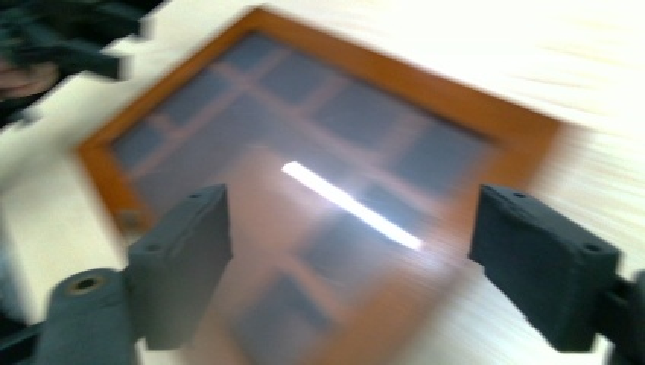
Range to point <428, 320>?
17.8 cm
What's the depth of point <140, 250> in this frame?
6.5 cm
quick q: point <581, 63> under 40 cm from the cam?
yep
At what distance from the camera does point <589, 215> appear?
18.3 cm
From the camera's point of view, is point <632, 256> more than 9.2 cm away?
yep
